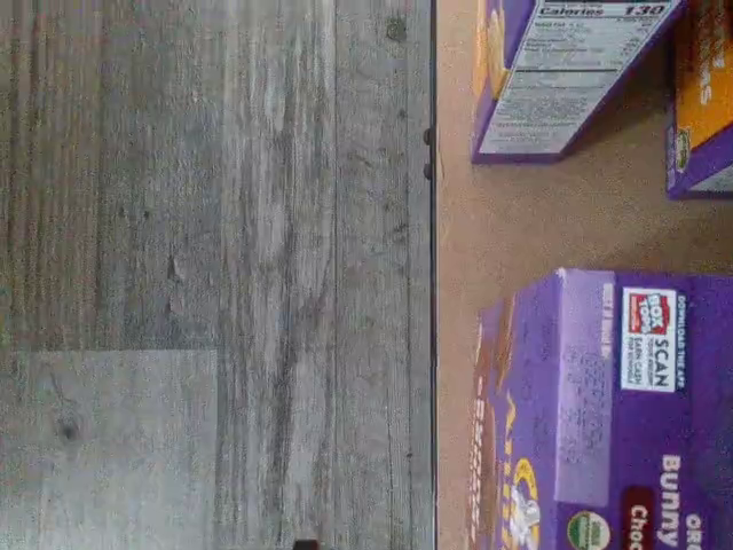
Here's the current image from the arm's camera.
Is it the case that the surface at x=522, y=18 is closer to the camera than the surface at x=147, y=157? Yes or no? Yes.
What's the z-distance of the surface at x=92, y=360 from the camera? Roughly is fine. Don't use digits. Forty-five centimetres.
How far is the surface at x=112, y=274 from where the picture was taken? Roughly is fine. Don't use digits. Forty-five centimetres.
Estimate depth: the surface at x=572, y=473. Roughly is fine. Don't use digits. Seventeen centimetres.
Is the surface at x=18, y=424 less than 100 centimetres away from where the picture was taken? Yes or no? Yes.
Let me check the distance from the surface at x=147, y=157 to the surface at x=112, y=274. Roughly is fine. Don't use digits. Eight centimetres.
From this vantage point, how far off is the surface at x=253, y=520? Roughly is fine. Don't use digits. Forty-three centimetres.
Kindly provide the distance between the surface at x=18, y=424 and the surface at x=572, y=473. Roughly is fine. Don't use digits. Thirty-nine centimetres.
